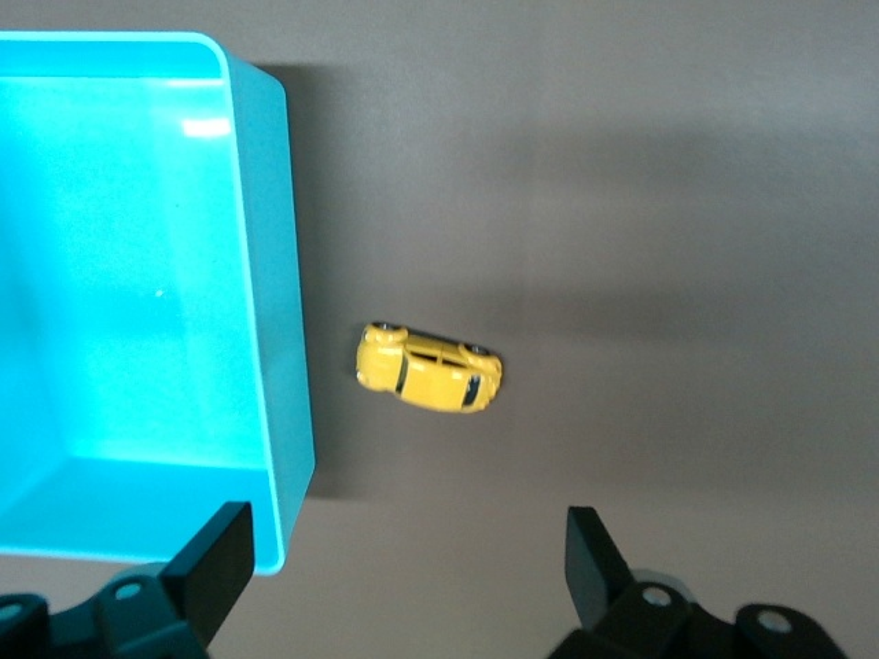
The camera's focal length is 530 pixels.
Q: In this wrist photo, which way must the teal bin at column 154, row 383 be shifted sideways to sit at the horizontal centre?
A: right
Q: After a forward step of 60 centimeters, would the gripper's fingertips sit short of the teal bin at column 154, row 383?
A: no
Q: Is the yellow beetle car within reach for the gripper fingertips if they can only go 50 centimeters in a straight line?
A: yes
